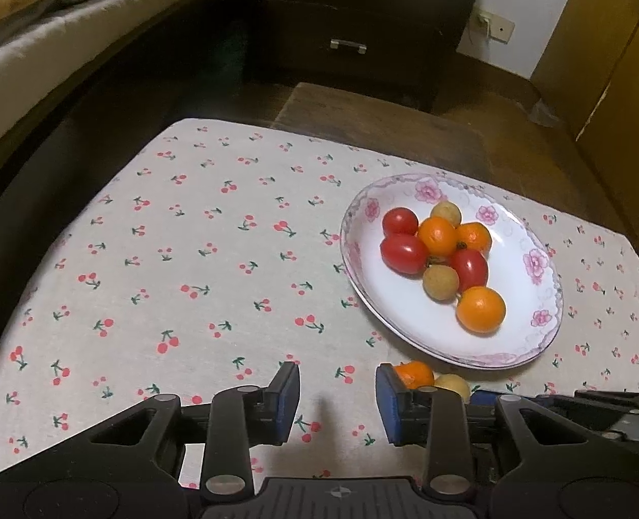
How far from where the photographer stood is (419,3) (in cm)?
77.3

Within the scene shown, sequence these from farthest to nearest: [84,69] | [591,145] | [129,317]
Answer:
[591,145]
[84,69]
[129,317]

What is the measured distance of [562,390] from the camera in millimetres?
245

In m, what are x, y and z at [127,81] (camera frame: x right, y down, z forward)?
(-0.239, -0.223, 0.394)

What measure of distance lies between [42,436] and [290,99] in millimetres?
454

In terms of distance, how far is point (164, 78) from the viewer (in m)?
0.508

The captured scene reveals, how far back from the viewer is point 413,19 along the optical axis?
2.657 feet

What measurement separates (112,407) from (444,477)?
8.06 inches

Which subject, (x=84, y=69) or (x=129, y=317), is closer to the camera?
(x=129, y=317)

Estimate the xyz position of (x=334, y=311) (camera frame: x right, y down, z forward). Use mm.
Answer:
(11, 36, 264)

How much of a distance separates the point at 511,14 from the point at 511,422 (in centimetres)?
149.8

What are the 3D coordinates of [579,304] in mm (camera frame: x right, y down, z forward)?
(253, 40, 307)

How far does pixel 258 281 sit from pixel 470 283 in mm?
155

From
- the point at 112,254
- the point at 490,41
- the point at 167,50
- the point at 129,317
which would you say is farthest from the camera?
the point at 490,41

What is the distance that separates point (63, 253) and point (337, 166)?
0.263m

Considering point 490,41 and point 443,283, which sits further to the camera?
point 490,41

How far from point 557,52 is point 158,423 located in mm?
1515

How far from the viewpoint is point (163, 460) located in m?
0.070

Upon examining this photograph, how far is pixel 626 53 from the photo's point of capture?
0.681m

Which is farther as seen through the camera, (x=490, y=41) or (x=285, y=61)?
(x=490, y=41)

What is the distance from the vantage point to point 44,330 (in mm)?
209

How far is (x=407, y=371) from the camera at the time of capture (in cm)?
21.1

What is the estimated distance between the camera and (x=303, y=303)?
0.264 m
